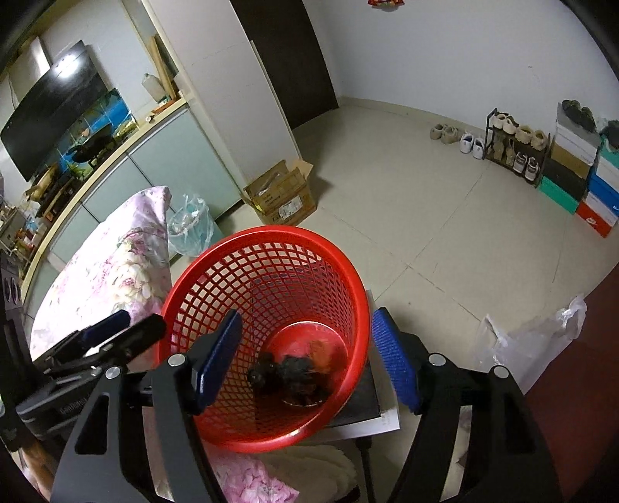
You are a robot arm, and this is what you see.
The distance from the camera to pixel <154, 98> comes out to 1059 mm.
Pixel <384, 104> is more remote from the camera than pixel <414, 171> by 494 mm.
Comparing pixel <438, 148> and pixel <199, 260>, the more distant object is pixel <438, 148>.
The distance from the camera to pixel <118, 171> is 844 mm.
Pixel <195, 252> has a depth from the camera of 1119 mm.
